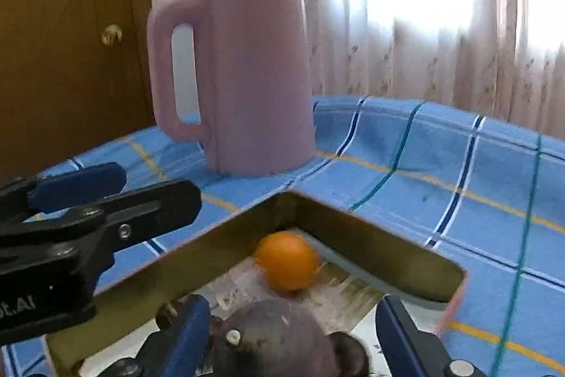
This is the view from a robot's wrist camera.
Q1. Imagine someone sliding the dark purple round fruit near (274,362) over to the shallow metal tin near (369,229). Right or left, in the image?
A1. right

Q2. To bring the pink jug near (239,80) to the shallow metal tin near (369,229), should the robot move it toward the left or the right side of the image?
A2. right

Q3. Up or down in the image: which way must the dark purple round fruit near (274,362) move to reach the pink jug near (239,80)?
A3. up

Q4. Camera directions only: what left/right, up/down and forward/back move takes the dark purple round fruit near (274,362) to the orange near (287,259)? Measure in centimetres. Use signs: + is right and down and forward.
A4. +0.4, -2.4, +9.7

Q5. If the pink jug near (239,80) were pushed to the dark purple round fruit near (274,362), would it move closer to the viewer or farther from the viewer?
A5. closer

Q6. Is the orange near (287,259) more than 5.2 cm in width? Reply YES or NO.
A6. NO

